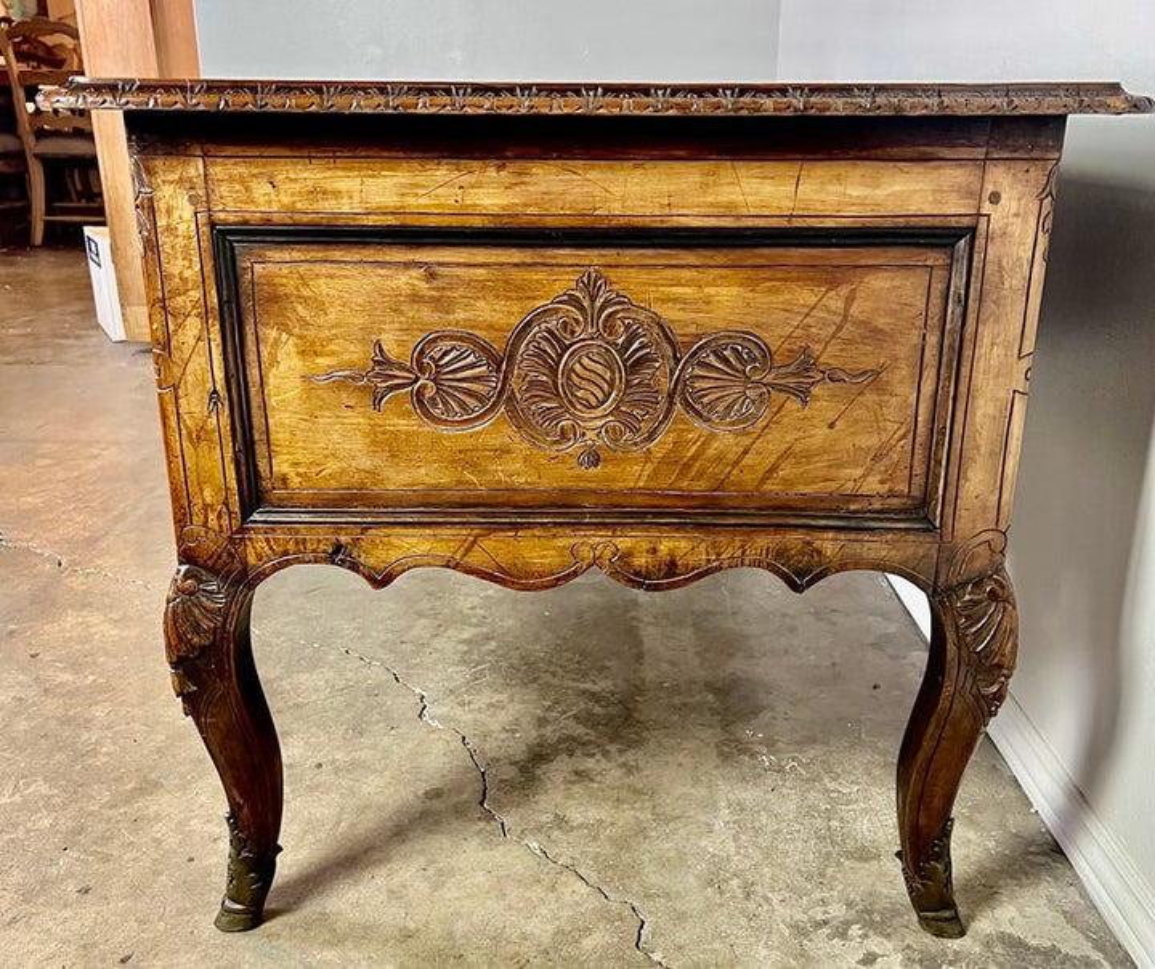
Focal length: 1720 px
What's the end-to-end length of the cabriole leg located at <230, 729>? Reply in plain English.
I'd guess 1.1 ft.
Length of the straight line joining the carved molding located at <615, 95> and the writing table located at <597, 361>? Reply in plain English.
Straight line: 0.8 ft.
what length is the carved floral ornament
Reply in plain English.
It's 1.6 ft long.
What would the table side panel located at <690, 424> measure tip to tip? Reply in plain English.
Looks like 2.0 ft.
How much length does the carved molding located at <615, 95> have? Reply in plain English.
It measures roughly 2.9 ft.
